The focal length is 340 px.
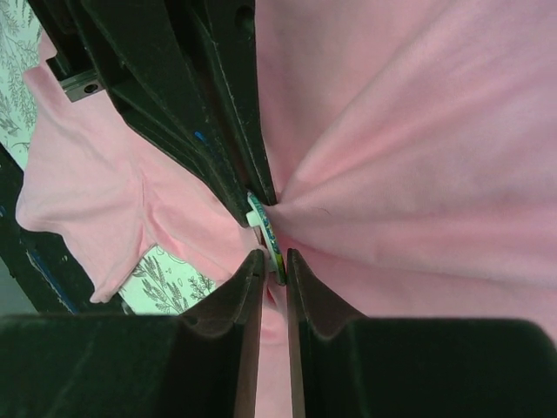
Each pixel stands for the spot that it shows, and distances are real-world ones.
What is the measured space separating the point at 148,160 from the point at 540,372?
0.892 feet

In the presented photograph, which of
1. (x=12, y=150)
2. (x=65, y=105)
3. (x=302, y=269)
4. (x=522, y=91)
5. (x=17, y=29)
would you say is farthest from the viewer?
(x=12, y=150)

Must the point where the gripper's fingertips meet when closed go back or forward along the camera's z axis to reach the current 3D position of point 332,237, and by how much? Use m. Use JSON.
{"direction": "forward", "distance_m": 0.020}

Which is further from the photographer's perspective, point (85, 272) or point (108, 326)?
point (85, 272)

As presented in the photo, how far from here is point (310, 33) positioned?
19.0 cm

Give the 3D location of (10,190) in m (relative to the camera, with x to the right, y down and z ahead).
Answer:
(-0.301, -0.025, 0.380)

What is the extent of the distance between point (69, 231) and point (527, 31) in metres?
0.372

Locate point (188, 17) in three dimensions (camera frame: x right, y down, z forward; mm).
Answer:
(-30, -66, 114)

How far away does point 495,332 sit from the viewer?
0.033 meters

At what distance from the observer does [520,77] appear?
149 millimetres

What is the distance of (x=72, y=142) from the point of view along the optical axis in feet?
1.000

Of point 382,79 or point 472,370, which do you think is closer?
point 472,370

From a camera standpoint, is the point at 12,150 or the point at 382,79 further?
the point at 12,150

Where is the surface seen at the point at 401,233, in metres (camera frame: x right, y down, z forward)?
(0.062, 0.010, 0.171)

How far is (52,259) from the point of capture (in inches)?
14.25

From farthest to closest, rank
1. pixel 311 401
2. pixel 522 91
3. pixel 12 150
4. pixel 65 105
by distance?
pixel 12 150
pixel 65 105
pixel 522 91
pixel 311 401

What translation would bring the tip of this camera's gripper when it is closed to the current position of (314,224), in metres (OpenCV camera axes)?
(0.018, -0.014, 0.012)

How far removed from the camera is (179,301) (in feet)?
0.911

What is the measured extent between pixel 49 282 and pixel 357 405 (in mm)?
426

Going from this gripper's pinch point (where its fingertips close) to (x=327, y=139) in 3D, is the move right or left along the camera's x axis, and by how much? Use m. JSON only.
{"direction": "right", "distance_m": 0.024}

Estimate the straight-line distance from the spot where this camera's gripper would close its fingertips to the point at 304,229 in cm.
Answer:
2.2

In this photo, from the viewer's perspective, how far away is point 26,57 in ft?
1.069

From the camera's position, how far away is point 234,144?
0.137 metres

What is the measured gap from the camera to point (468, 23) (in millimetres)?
148

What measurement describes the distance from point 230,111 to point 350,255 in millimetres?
95

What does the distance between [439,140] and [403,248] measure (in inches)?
2.16

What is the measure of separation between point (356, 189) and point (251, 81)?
6.7 cm
